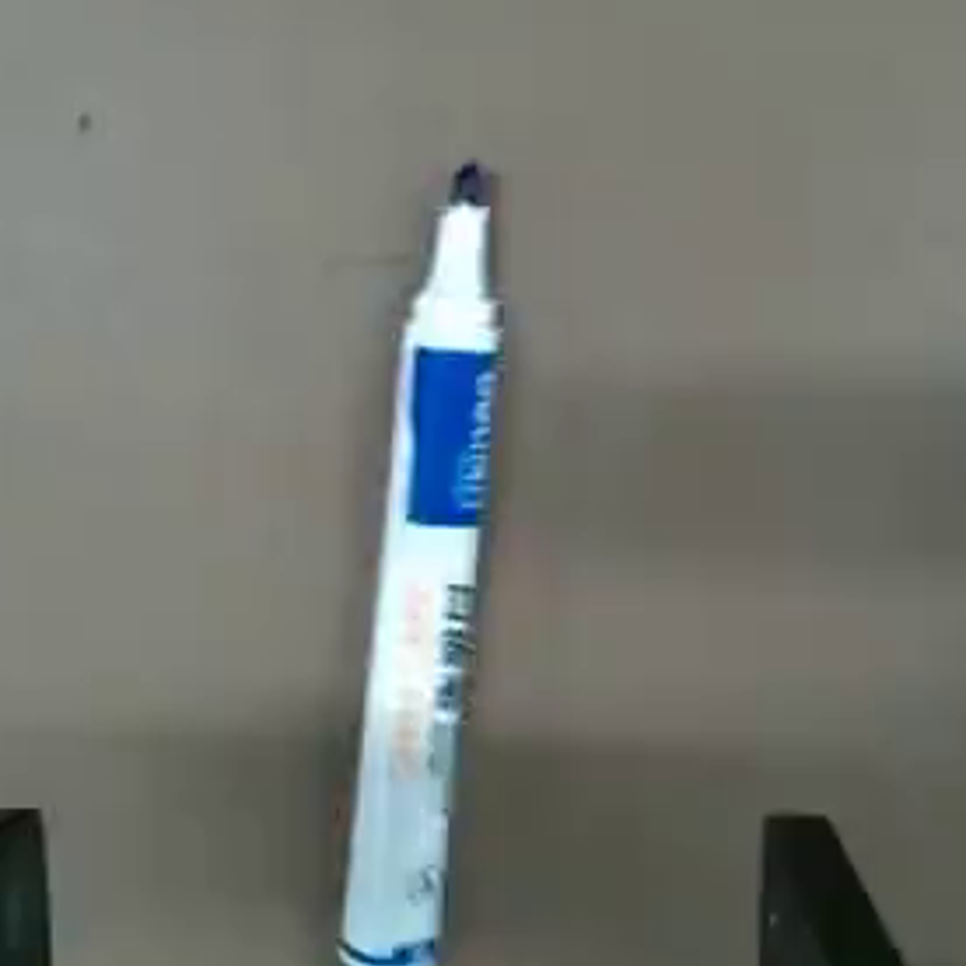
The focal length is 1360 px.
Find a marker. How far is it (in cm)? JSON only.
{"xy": [425, 603], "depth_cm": 21.9}
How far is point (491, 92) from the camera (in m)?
0.223
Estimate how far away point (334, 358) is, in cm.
22.5
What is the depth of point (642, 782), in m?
0.228
